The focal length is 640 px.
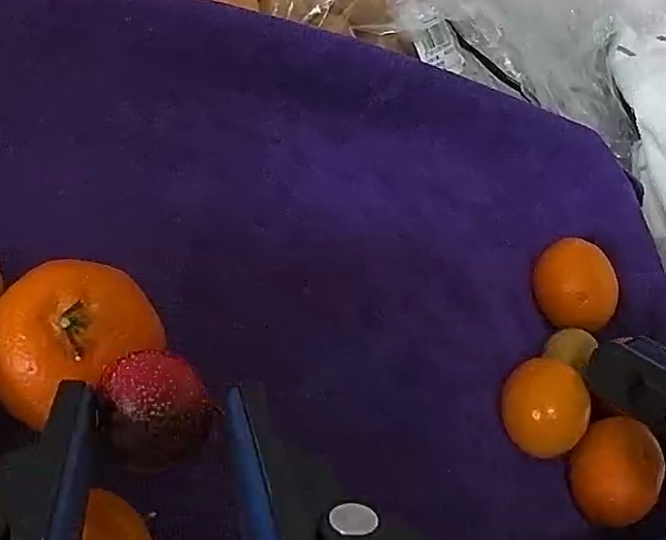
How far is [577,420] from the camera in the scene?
0.672ft

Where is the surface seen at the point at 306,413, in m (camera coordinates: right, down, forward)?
(-0.007, 0.041, 0.180)

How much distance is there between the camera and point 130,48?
197mm

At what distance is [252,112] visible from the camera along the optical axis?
228 mm

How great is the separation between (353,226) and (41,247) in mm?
110

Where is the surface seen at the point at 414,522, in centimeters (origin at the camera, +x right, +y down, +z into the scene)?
(2.8, 7.5, 18.0)

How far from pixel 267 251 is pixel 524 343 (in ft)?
0.366

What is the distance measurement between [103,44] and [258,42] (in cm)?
5.6

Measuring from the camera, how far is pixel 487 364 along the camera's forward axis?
0.746 ft

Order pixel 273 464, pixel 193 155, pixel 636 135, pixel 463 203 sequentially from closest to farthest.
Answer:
pixel 273 464, pixel 193 155, pixel 463 203, pixel 636 135

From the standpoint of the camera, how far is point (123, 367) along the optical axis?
0.111 meters

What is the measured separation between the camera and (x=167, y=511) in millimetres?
145

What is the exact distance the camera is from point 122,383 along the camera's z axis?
0.108 meters

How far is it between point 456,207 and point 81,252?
0.159m

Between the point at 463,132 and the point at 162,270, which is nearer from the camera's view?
the point at 162,270

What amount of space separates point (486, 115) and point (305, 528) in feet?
0.760

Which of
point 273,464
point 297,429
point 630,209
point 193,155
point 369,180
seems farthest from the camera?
point 630,209

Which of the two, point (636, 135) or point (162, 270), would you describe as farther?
point (636, 135)

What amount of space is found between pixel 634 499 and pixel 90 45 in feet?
0.812

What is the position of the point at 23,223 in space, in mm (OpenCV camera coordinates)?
(-87, -13, 164)

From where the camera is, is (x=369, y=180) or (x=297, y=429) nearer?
(x=297, y=429)

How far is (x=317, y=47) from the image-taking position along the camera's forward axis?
9.04 inches

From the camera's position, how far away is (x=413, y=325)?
219mm
